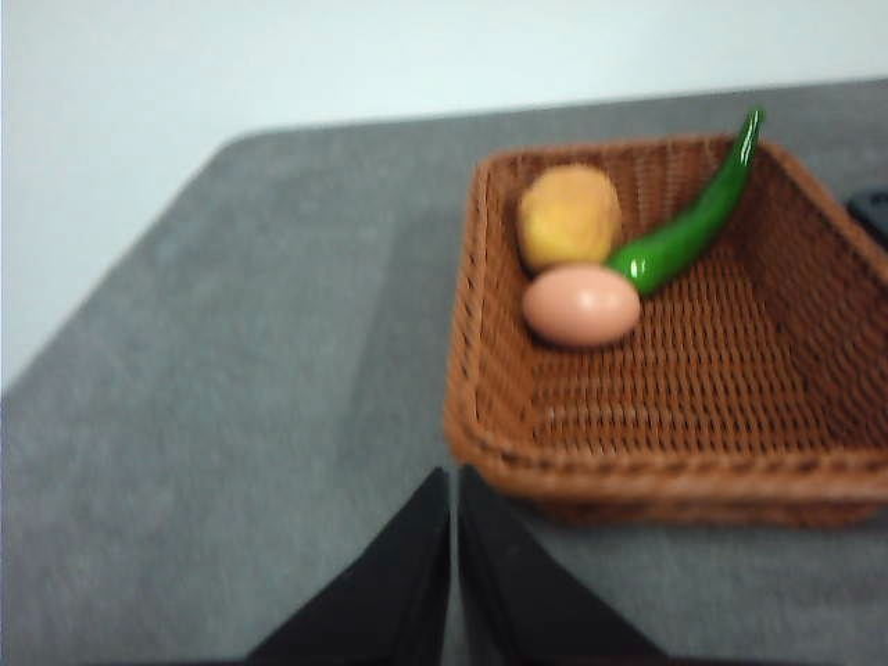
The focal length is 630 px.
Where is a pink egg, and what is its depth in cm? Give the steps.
Position in the image: (577, 304)
Endpoints: (523, 305), (640, 305)
Apparent size = 640 - 523 = 117 px
True size ≈ 5.8 cm
Depth = focal length · true size / apparent size = 630 · 5.8 / 117 = 31.2 cm
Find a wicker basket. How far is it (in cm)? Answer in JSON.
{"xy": [738, 410], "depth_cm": 29.4}
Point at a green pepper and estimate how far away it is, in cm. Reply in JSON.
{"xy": [652, 260], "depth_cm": 34.8}
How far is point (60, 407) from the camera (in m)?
0.350
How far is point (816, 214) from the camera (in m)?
0.331
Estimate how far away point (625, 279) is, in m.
0.321
